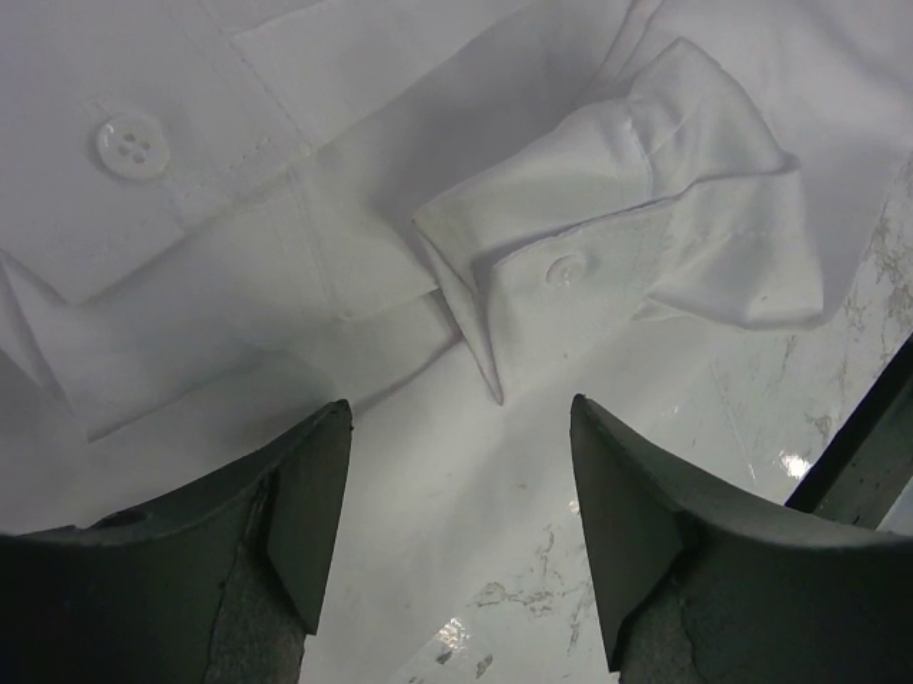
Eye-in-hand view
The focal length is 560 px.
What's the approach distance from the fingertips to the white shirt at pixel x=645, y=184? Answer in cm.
Approximately 3.6 centimetres.
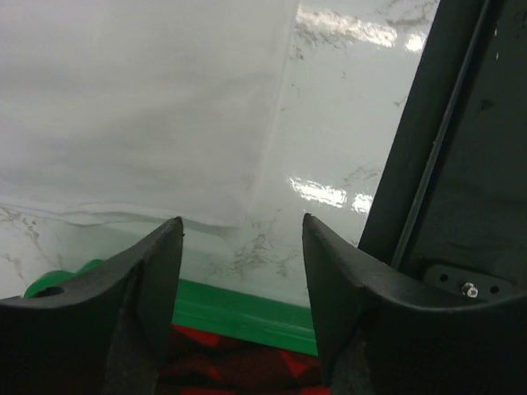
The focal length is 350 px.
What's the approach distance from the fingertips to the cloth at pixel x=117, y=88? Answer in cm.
Approximately 11.7 centimetres.
